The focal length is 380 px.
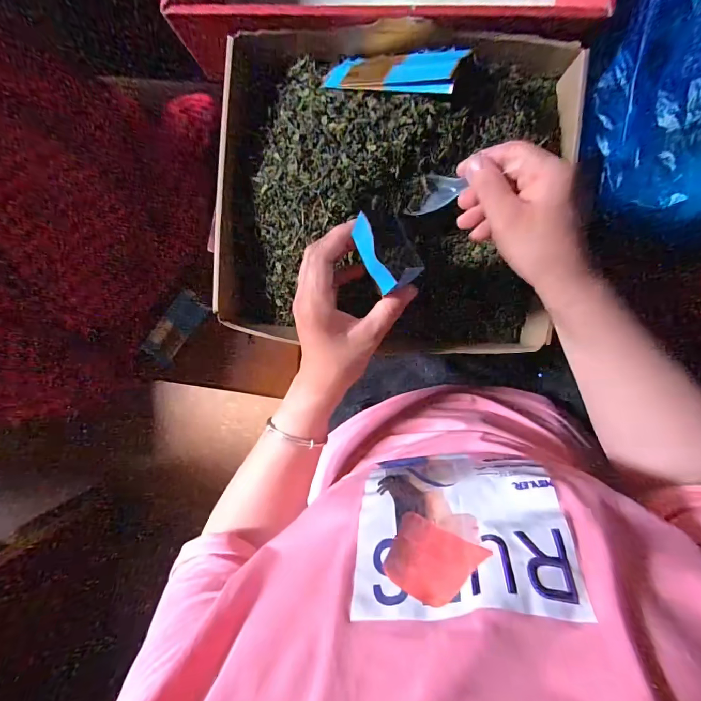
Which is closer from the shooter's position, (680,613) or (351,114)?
(680,613)

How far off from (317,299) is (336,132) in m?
0.16

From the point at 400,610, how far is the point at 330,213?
12.00 inches

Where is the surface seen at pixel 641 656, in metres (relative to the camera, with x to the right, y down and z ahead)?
(0.129, 0.136, 0.168)

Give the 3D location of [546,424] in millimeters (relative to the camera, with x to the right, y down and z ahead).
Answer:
(214, 81, 414)

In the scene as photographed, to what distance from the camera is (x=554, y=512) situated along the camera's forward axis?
235 mm

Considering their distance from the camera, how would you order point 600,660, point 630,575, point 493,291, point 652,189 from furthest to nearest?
point 493,291, point 652,189, point 630,575, point 600,660

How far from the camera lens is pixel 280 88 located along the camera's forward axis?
38.2 centimetres

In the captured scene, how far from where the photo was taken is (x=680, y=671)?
16.4cm

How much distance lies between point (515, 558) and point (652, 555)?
7.7cm

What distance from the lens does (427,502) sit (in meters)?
0.26

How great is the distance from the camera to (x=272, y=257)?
0.39m

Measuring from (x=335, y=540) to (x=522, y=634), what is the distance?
11.7cm

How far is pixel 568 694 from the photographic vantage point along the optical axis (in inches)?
6.60

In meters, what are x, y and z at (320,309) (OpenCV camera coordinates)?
(-0.024, -0.033, 0.300)

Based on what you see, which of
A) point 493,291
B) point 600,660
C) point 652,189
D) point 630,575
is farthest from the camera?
point 493,291

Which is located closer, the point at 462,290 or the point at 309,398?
the point at 309,398

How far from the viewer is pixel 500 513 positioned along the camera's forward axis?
9.67 inches

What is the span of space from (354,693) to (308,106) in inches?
16.89

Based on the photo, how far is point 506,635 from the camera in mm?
184

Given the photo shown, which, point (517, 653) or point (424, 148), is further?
point (424, 148)

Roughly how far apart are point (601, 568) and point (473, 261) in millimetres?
287

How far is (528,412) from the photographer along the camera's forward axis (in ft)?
1.43
